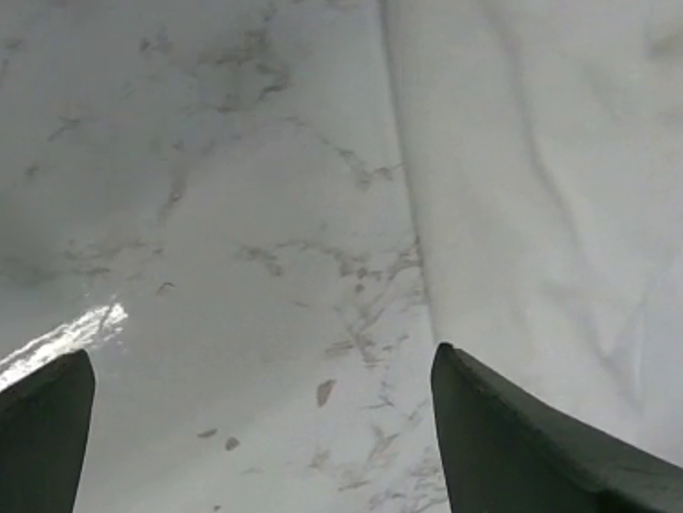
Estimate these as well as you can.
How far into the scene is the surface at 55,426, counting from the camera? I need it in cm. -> 11.7 centimetres.
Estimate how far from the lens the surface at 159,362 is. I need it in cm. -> 18.0 centimetres.
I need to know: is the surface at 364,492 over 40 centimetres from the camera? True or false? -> False.
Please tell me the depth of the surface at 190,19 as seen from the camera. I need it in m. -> 0.142 metres.
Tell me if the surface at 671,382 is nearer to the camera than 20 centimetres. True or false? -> False.
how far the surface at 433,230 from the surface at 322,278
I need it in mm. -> 39 millimetres.
